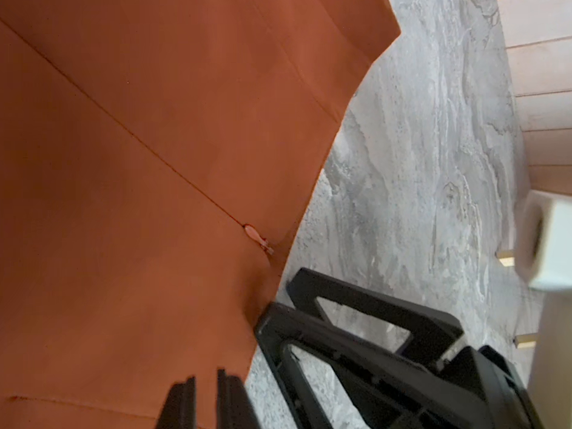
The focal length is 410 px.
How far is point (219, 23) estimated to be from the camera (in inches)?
6.11

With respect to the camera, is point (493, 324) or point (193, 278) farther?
point (493, 324)

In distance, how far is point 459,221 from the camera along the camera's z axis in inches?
17.18

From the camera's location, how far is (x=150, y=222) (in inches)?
5.63

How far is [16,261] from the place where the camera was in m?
0.108

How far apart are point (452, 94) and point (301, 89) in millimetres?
238

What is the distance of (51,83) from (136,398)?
4.22 inches

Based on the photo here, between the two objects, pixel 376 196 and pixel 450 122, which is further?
pixel 450 122

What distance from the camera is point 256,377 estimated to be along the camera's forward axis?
212mm

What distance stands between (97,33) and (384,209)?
0.770 ft

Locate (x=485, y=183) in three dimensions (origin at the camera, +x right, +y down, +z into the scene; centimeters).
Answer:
(21.0, -3.6, 49.4)

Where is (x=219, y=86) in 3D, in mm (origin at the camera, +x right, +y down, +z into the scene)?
(-28, -49, 160)

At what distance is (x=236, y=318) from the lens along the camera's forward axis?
0.187m

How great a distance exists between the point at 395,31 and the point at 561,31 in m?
0.351

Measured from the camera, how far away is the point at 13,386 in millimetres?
112

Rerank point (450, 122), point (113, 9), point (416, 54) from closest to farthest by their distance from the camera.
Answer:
point (113, 9) → point (416, 54) → point (450, 122)

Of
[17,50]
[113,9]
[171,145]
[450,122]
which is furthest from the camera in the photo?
[450,122]

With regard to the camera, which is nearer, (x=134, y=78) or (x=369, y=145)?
(x=134, y=78)

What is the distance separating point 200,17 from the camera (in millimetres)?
147

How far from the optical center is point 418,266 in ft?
1.197

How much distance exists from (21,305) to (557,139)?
2.254ft

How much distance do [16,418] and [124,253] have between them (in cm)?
5.4

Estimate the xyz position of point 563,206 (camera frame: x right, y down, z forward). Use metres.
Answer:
(0.085, -0.004, 0.149)
